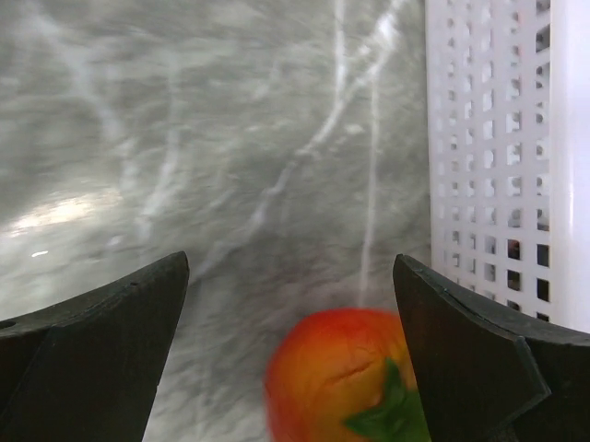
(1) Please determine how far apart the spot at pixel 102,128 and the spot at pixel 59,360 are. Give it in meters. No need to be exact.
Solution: Approximately 0.10 m.
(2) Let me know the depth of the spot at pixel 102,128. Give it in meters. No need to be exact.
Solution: Its depth is about 0.15 m.
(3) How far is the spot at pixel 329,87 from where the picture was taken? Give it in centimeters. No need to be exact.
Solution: Depth: 18 cm.
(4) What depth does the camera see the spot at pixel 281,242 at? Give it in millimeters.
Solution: 173 mm.
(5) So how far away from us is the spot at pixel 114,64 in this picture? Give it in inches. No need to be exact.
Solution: 6 in, roughly.
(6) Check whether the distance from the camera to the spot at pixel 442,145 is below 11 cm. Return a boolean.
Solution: false
